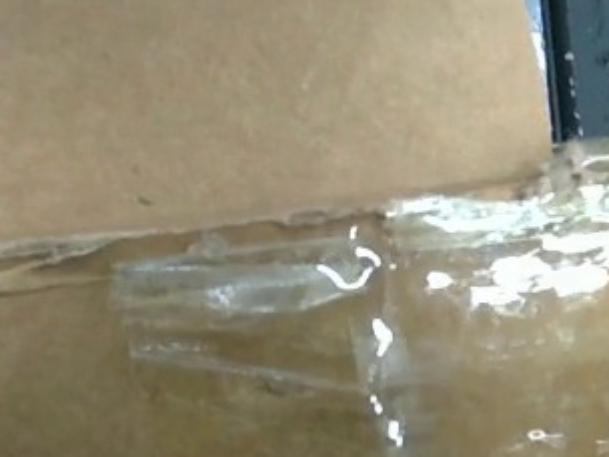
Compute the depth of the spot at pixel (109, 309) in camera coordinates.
Around 0.065 m.
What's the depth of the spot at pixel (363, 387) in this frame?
0.065 m or so.
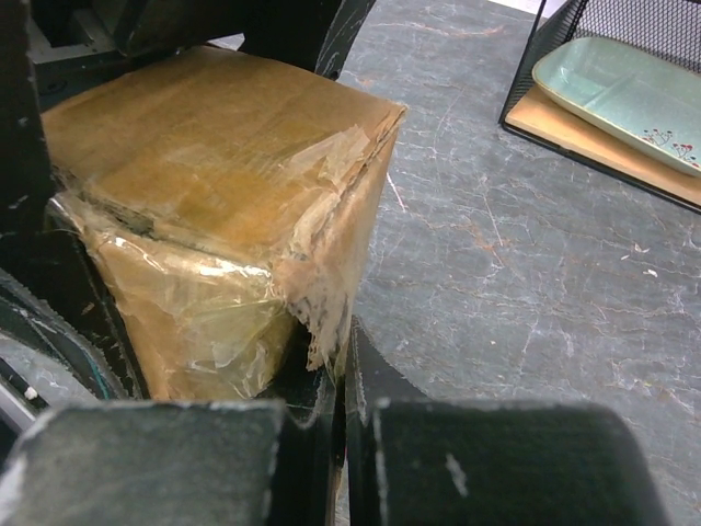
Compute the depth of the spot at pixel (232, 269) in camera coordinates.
Around 0.070 m.
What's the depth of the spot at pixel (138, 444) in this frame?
0.033 m or so.
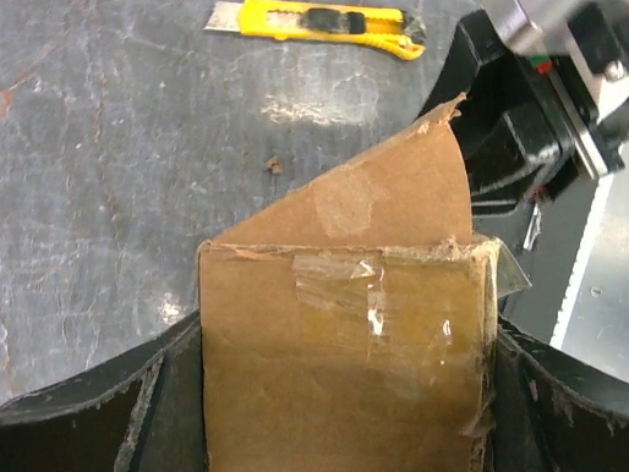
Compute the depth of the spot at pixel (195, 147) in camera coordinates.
Around 0.317 m.
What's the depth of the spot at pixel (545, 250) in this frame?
0.375 m or so.
